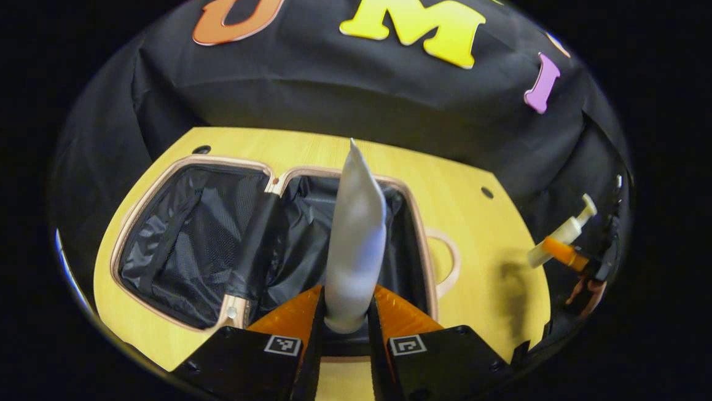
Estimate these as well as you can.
What's the camera depth reading for the point at <327, 111>? -> 44 cm
What is the depth value of the point at <277, 139>? -> 45 cm
From the camera, how far is the point at <233, 316>? -> 12 cm
Can you tell how far the point at <500, 259> is from the camera? -> 34 cm
How distant is the point at <327, 111> from the point at <342, 268>? -> 45 cm
Say the depth of the point at <222, 203>. -> 23 cm
For this image, determine the depth of the point at <207, 98>. -> 34 cm
